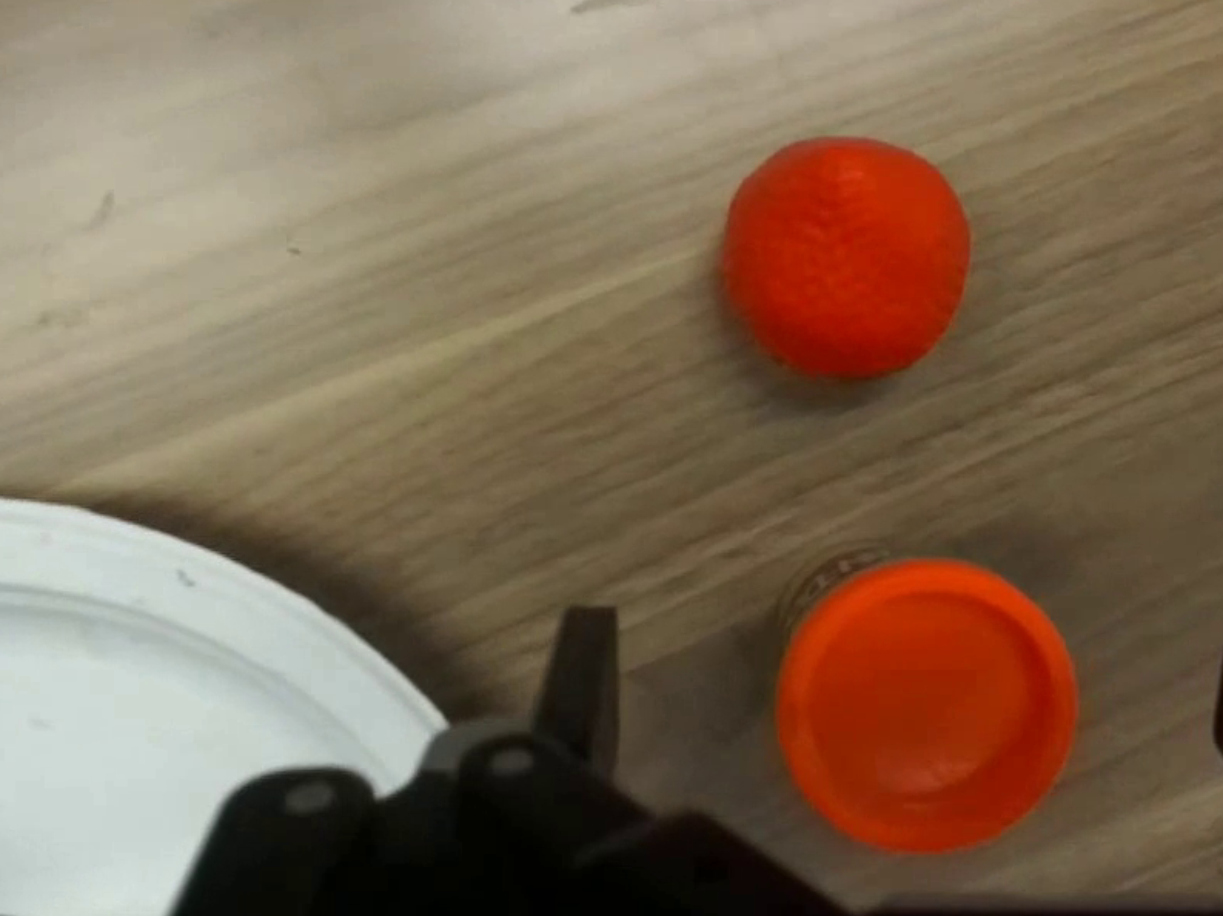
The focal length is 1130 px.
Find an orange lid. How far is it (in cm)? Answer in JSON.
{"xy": [928, 671], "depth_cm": 19.0}
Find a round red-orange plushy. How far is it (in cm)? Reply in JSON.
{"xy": [846, 256], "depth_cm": 18.9}
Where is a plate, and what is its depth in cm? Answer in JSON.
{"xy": [17, 675], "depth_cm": 23.0}
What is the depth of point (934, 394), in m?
0.238
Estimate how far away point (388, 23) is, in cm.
21.9
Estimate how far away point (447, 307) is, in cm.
22.8
